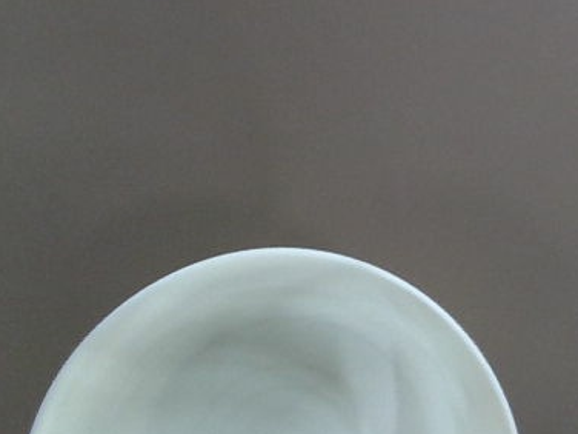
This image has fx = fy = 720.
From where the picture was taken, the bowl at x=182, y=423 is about 208 mm away.
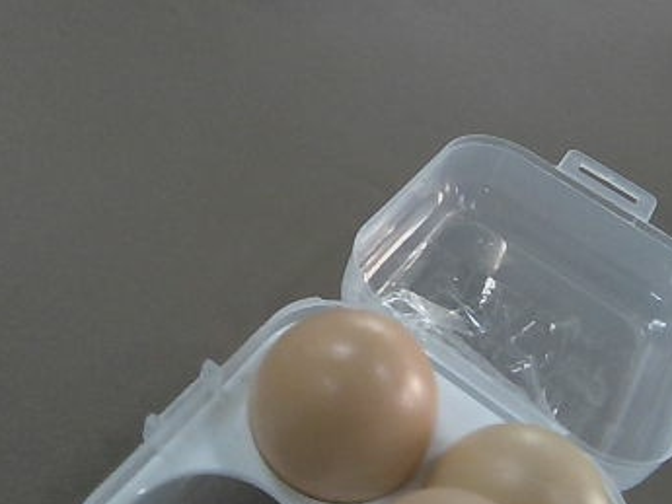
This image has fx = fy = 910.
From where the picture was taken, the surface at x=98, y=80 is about 314 mm away.
